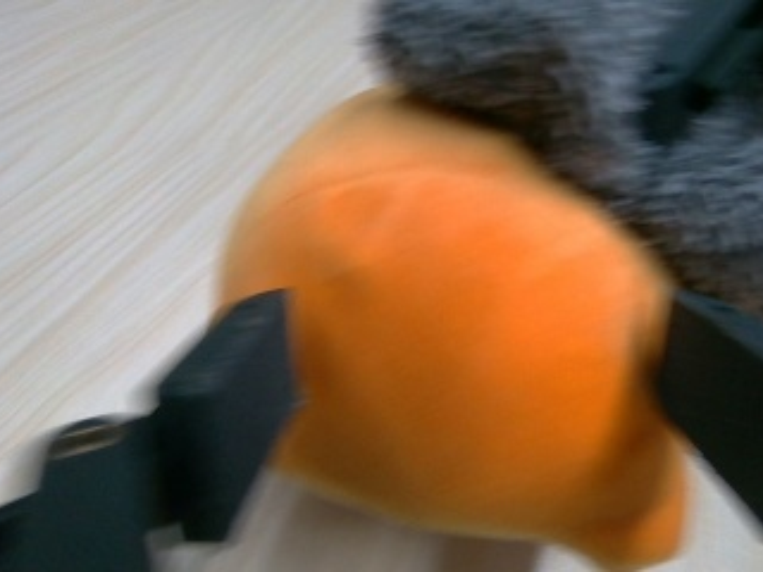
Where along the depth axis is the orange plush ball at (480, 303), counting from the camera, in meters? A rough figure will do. About 0.09 m from the camera.
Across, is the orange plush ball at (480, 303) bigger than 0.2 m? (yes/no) no
